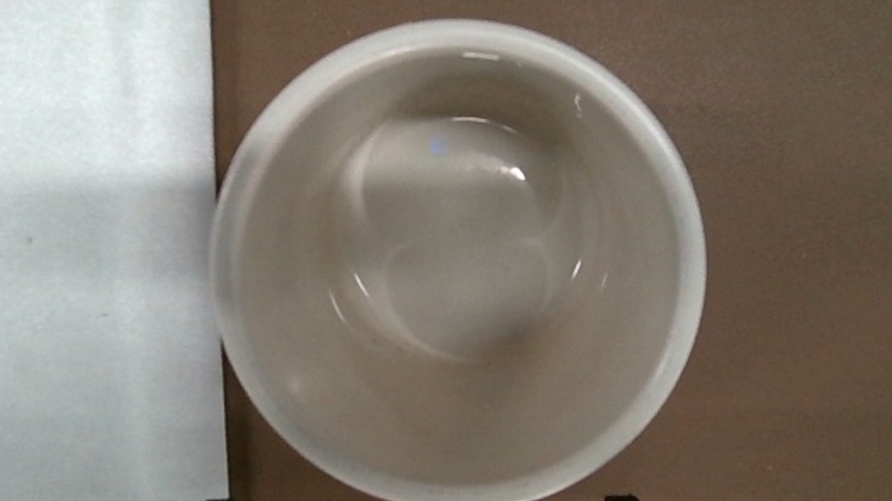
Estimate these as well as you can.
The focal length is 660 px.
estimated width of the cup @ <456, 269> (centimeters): 9.3
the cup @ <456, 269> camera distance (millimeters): 209
